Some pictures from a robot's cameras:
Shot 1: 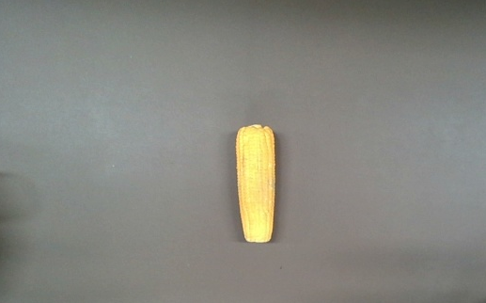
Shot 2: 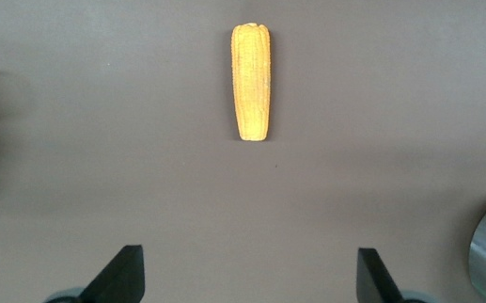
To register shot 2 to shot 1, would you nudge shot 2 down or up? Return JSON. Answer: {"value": "down"}
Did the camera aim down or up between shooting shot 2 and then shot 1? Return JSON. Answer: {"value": "up"}
